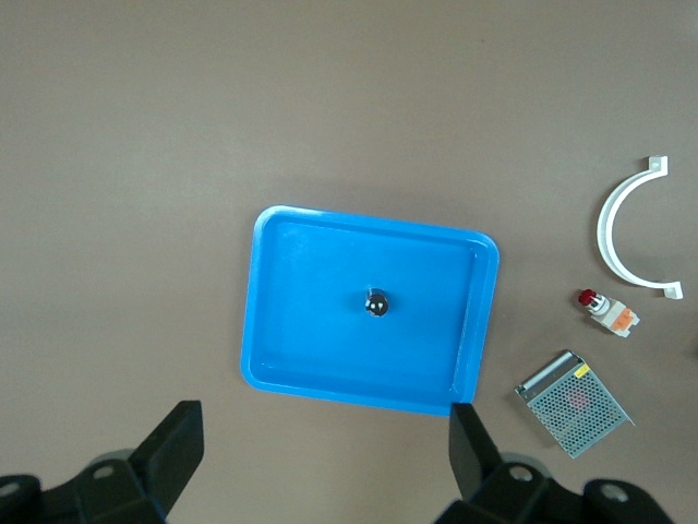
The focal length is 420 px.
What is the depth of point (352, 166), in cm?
59.1
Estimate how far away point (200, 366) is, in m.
0.632
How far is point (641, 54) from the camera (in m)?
0.564
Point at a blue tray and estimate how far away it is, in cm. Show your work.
Location: (313, 344)
Edges: (248, 294), (486, 327)
Size in pixels = sqrt((486 - 248)^2 + (327 - 294)^2) = 240 px
Actual size ≈ 33.2 cm
Depth = focal length * actual size / size in pixels = 420 * 33.2 / 240 = 58.1 cm
